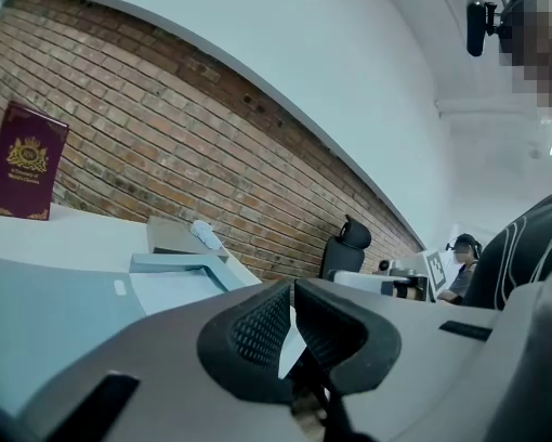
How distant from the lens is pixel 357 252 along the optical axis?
99.2 centimetres

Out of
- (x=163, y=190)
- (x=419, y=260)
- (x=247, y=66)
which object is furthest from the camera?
(x=163, y=190)

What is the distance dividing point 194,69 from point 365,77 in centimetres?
86.5

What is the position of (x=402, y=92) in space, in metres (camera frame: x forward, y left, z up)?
(0.735, -0.872, 0.874)

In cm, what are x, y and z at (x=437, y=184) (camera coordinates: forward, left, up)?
(137.1, -188.9, 37.1)

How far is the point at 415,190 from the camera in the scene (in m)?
1.157

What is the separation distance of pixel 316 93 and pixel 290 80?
0.439 ft

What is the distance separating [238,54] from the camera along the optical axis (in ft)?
1.355

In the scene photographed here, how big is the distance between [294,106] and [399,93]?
87.2 cm

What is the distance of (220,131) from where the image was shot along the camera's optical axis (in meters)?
0.617

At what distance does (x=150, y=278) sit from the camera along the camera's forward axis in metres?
0.319

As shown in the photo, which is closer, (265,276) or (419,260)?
(419,260)

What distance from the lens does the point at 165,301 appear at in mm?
293

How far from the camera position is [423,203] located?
131.8cm

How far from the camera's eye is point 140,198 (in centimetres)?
58.0

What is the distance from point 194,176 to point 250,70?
0.479 m

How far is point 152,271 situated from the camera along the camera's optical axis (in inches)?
13.02

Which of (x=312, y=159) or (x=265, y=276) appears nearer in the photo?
(x=312, y=159)

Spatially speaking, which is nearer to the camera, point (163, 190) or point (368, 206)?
point (163, 190)

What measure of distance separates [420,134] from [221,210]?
1605 millimetres

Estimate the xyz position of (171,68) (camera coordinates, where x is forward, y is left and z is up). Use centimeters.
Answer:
(43.9, 44.4, 59.7)

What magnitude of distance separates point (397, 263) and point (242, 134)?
713 millimetres

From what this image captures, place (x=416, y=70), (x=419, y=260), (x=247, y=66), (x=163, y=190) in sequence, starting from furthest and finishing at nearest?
(x=416, y=70) → (x=163, y=190) → (x=247, y=66) → (x=419, y=260)
